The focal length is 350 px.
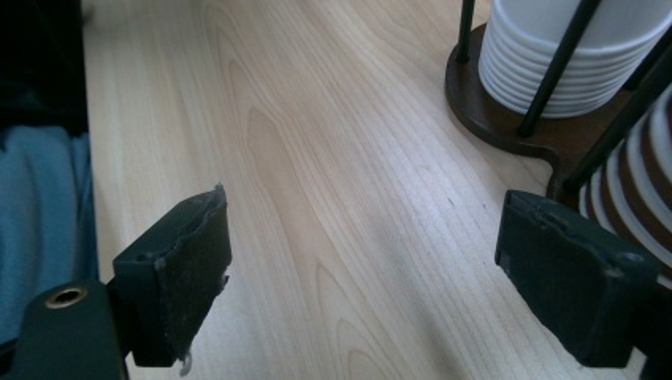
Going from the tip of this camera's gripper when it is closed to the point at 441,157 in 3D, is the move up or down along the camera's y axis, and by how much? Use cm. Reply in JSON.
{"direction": "up", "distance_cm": 2.8}

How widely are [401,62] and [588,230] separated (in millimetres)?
195

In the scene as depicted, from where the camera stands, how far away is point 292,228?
199 mm

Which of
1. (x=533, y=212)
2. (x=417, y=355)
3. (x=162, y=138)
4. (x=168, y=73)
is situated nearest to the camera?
(x=533, y=212)

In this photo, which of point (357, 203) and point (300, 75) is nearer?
point (357, 203)

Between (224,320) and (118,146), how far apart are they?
0.541 feet

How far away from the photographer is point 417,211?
189 millimetres

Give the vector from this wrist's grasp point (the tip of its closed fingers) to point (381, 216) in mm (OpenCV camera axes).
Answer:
(17, 6, 80)

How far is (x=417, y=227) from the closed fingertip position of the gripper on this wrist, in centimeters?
8.2

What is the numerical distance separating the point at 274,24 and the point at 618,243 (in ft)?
0.939

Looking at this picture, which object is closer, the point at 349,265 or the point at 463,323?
the point at 463,323

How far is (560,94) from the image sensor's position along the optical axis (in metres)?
0.169

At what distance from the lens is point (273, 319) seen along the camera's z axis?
0.178 metres

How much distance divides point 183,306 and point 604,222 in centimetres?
15.9

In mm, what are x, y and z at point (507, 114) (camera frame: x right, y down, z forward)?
(98, -43, 192)

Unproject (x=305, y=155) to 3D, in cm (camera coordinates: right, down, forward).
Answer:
(-1.9, -2.2, 22.0)

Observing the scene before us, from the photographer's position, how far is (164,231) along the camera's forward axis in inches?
2.92

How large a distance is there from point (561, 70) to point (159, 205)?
0.234m

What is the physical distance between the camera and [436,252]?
17.7 cm

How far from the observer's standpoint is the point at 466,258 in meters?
0.173

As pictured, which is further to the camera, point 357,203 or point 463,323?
point 357,203

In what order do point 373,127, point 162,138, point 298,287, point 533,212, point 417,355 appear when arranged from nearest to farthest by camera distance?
1. point 533,212
2. point 417,355
3. point 298,287
4. point 373,127
5. point 162,138

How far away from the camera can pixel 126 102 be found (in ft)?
0.917

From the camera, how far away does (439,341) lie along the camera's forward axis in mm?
158

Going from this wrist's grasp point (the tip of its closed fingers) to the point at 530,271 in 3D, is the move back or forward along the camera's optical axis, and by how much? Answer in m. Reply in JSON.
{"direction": "back", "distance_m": 0.029}

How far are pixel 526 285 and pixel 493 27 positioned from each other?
14.7cm

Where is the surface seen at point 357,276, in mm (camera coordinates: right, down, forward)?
(12, 45, 179)
